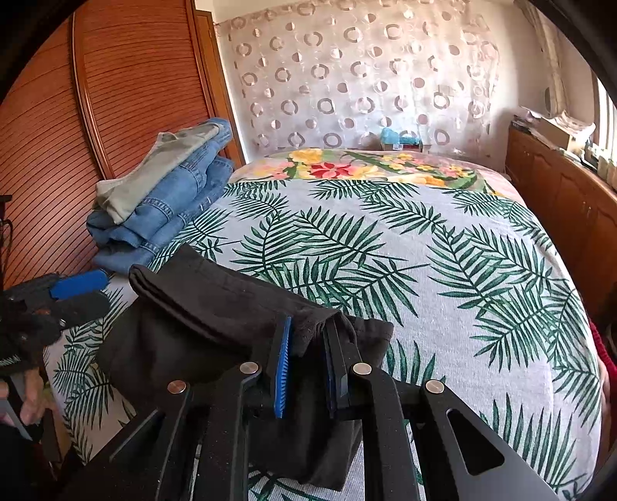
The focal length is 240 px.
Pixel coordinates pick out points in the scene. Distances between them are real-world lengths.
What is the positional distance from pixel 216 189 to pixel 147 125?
74.1cm

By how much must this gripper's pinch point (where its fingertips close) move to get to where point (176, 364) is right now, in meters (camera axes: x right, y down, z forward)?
(-0.091, 0.032, 0.013)

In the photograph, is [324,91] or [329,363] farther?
[324,91]

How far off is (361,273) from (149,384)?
0.197 meters

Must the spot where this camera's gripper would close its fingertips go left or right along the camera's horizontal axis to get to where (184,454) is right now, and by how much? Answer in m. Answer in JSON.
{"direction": "left", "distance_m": 0.035}

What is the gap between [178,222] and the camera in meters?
0.313

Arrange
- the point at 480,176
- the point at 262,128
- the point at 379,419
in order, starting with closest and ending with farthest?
the point at 379,419 < the point at 480,176 < the point at 262,128

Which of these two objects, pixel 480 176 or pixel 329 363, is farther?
pixel 480 176

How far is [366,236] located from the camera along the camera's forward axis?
25.8 cm

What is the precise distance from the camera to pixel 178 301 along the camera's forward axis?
160 millimetres

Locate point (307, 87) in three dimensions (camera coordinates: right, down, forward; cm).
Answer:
(0.5, -144.3, 159.2)

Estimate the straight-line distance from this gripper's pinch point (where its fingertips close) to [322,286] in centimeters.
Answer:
8.9

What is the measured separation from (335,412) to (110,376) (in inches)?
7.57

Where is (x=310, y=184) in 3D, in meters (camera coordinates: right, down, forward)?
(0.007, -0.130, 0.379)

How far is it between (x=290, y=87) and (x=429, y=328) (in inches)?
83.37

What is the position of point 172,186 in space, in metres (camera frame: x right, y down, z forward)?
(-0.189, -0.112, 0.295)

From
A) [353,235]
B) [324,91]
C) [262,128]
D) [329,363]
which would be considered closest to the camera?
[329,363]

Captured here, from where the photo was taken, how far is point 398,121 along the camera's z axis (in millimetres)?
1581

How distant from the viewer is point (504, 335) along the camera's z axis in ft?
0.460

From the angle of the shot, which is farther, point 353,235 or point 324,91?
point 324,91

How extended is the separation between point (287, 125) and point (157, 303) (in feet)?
6.976

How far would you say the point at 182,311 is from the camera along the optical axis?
154 millimetres

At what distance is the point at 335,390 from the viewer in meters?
0.070

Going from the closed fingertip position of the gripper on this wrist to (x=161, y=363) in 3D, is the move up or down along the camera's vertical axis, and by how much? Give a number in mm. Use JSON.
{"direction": "down", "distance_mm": 33}

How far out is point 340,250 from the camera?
0.248 metres

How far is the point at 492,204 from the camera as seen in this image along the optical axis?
0.274 metres

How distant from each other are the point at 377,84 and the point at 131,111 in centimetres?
165.7
